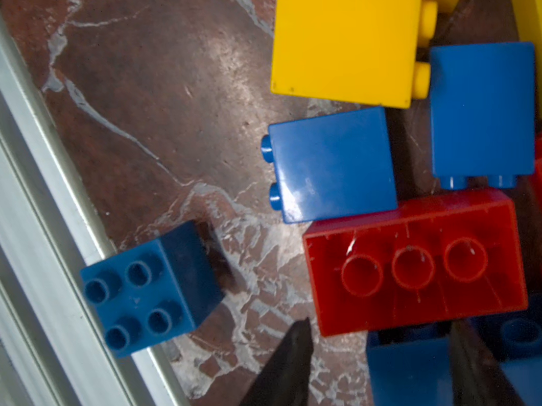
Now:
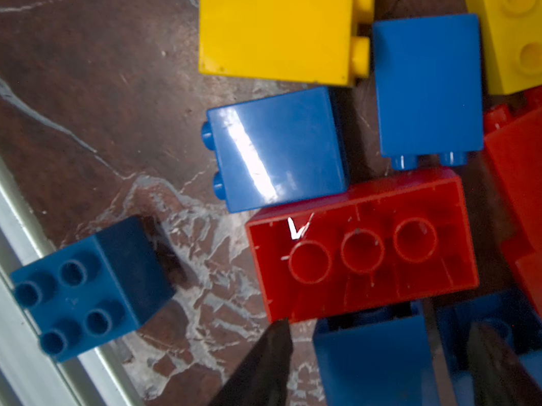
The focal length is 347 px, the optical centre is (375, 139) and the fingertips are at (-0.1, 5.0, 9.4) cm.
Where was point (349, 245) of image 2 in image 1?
[399, 261]
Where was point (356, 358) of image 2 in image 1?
[403, 373]
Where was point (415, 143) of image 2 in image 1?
[466, 164]
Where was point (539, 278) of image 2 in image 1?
out of view
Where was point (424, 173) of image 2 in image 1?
[473, 194]
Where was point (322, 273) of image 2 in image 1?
[373, 286]
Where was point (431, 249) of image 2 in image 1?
[481, 270]
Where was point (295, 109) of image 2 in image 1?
[352, 128]
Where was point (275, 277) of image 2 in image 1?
[327, 288]
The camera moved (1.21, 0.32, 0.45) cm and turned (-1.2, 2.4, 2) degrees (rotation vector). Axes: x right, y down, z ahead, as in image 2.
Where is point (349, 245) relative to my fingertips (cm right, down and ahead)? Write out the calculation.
Match in image 1: (399, 261)
Lens distortion: small
With the camera's turn undone = (399, 261) rotated by (1.2, -2.4, -2) degrees = (388, 252)
Disparity in x = 388 − 349 = 39 px
Pixels from centre = 388 − 375 = 13 px
Depth = (focal length × move right − pixels from centre × move ahead) / disparity = (347 × 1.21 − 13 × 0.45) / 39 = (419.87 − 5.85) / 39 = 414.02 / 39 = 10.6 cm
Right of the camera ≈ -0.8 cm
Down from the camera ≈ 3.0 cm
From the fingertips = (right, down, depth) − fingertips = (-0.8, 3.0, 10.6) − (-0.1, 5.0, 9.4) = (-0.7, -2.0, 1.2) cm
Would closing now pinch that exact spot? no
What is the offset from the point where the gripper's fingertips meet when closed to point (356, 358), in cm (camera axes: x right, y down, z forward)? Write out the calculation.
Match in image 1: (403, 373)
Lens distortion: small
With the camera's turn undone = (403, 373) rotated by (1.2, -2.4, -2) degrees = (396, 361)
Disparity in x = 396 − 356 = 40 px
Pixels from centre = 396 − 375 = 21 px
Depth = (focal length × move right − pixels from centre × move ahead) / disparity = (347 × 1.21 − 21 × 0.45) / 40 = (419.87 − 9.45) / 40 = 410.42 / 40 = 10.3 cm
Right of the camera ≈ -0.6 cm
Down from the camera ≈ 6.1 cm
From the fingertips = (right, down, depth) − fingertips = (-0.6, 6.1, 10.3) − (-0.1, 5.0, 9.4) = (-0.5, 1.1, 0.9) cm
Would closing now pinch that exact spot? maybe
